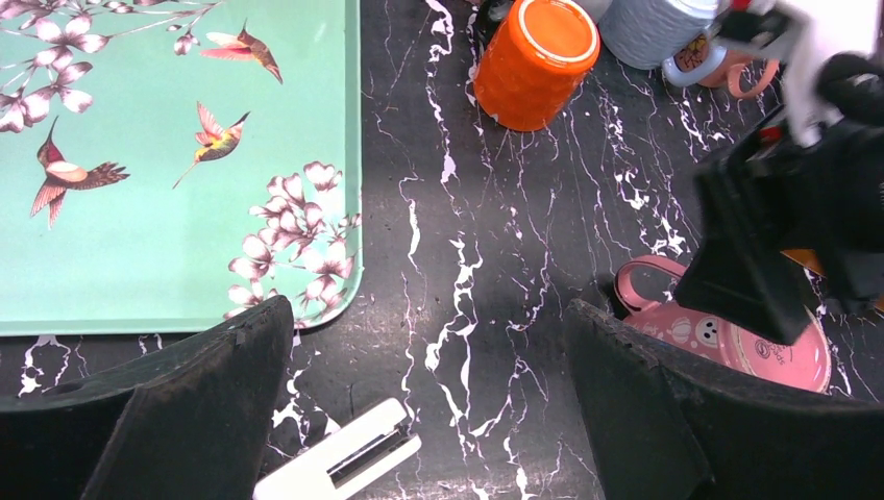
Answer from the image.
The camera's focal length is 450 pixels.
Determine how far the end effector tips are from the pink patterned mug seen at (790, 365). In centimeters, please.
27
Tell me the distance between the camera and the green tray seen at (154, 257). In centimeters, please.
31
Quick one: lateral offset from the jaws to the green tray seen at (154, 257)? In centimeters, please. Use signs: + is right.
-19
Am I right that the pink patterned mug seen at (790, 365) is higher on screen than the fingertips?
no
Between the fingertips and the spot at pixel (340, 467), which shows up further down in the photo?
the spot at pixel (340, 467)
